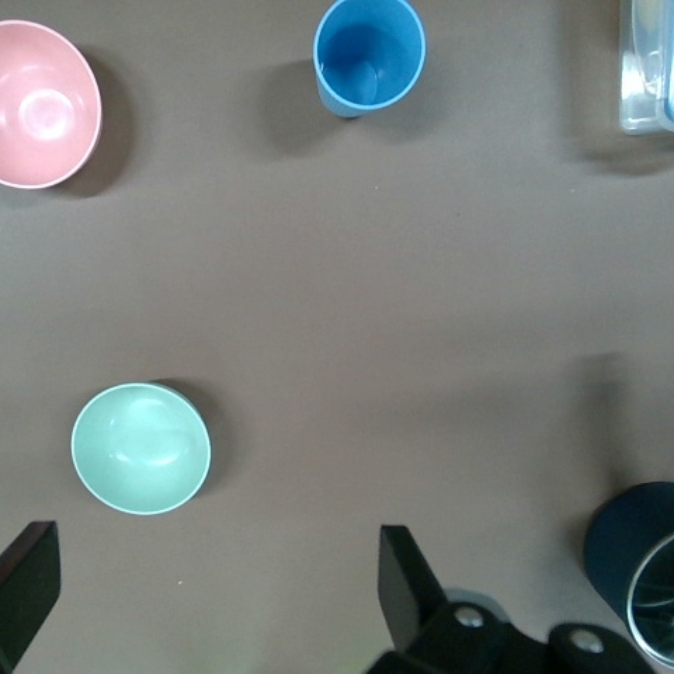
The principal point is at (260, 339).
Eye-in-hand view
Q: Give me the position of the blue cup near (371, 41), taking the gripper's closed fingertip point as the reference, in cm along the camera axes (x right, y down, z forward).
A: (10.6, -31.5, 29.9)
